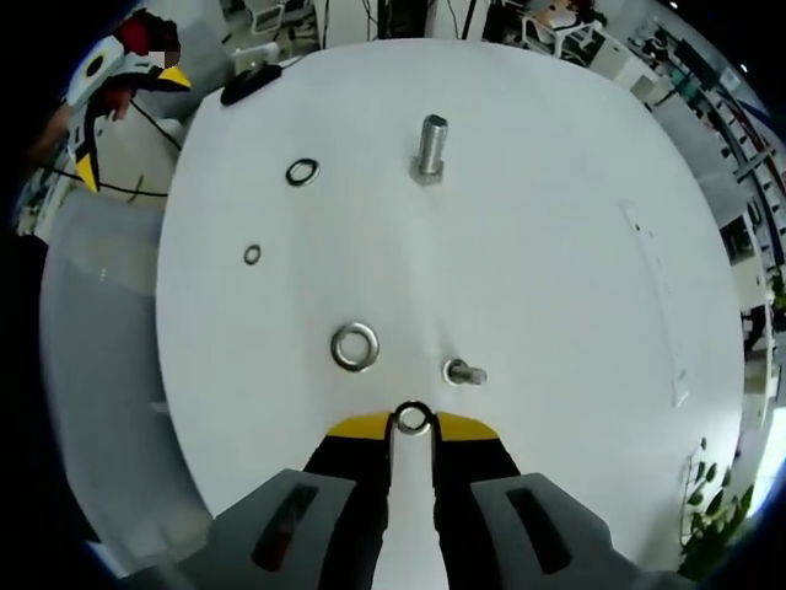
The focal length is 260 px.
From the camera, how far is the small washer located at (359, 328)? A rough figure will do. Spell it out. seven inches
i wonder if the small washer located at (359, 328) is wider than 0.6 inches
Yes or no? yes
